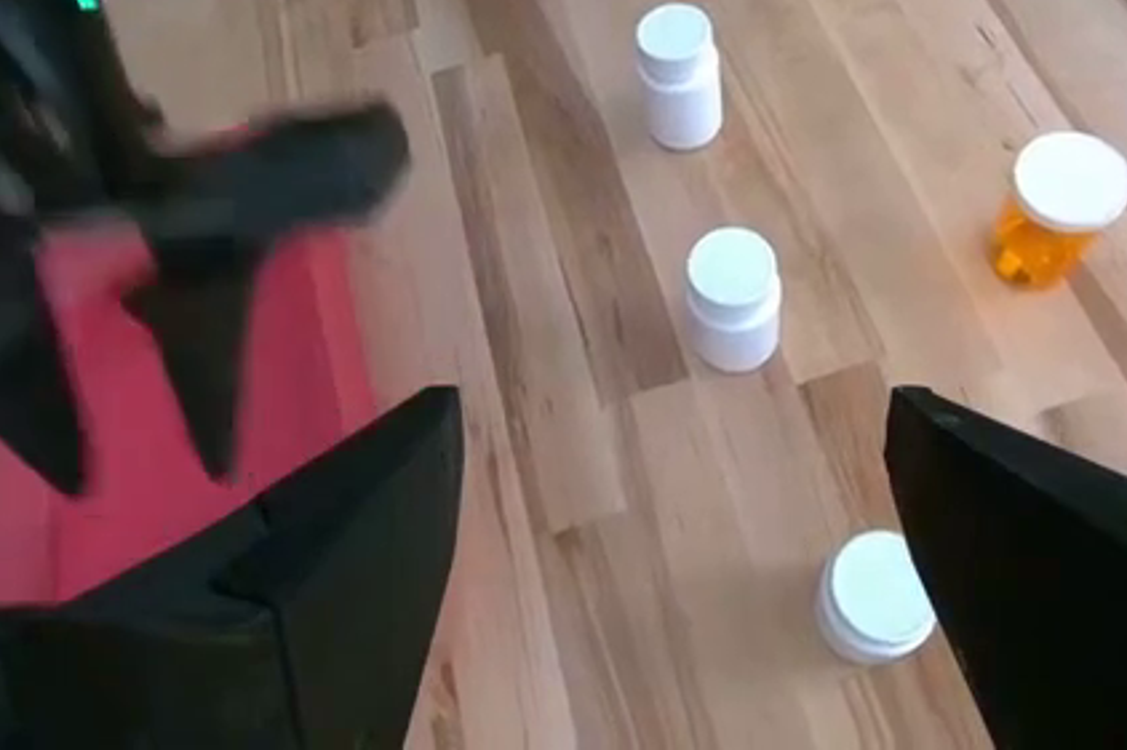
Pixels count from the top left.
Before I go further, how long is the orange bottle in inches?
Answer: 2.8 inches
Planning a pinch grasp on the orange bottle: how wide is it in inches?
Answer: 1.6 inches
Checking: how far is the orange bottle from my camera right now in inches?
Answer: 13.7 inches
